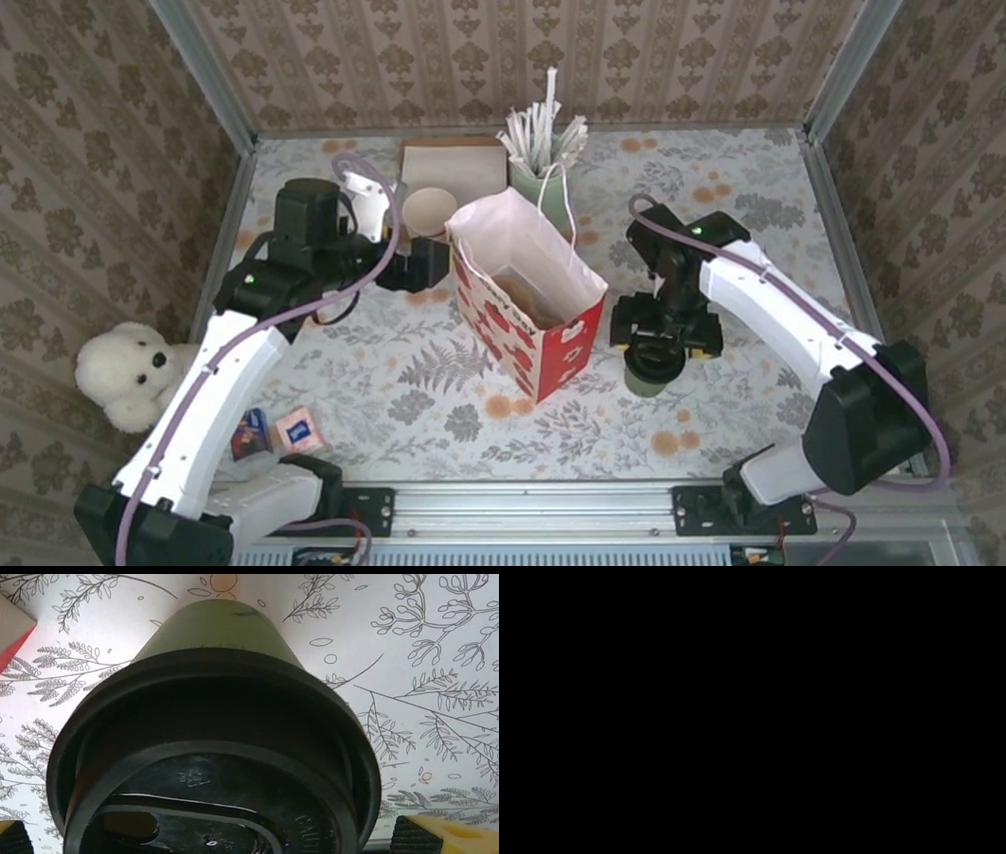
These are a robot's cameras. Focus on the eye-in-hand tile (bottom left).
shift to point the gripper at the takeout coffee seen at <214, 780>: right: 0.0 centimetres; up: 2.1 centimetres
